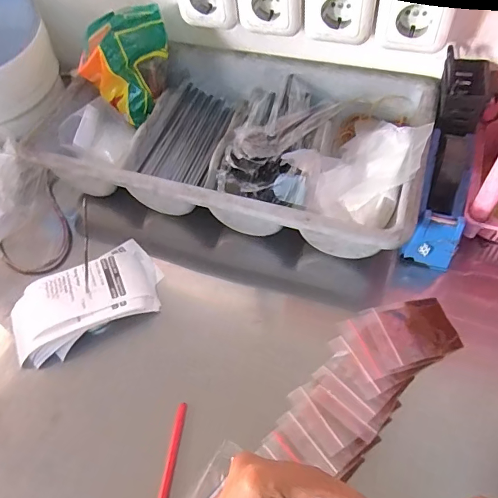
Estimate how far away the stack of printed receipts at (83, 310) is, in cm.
52.7
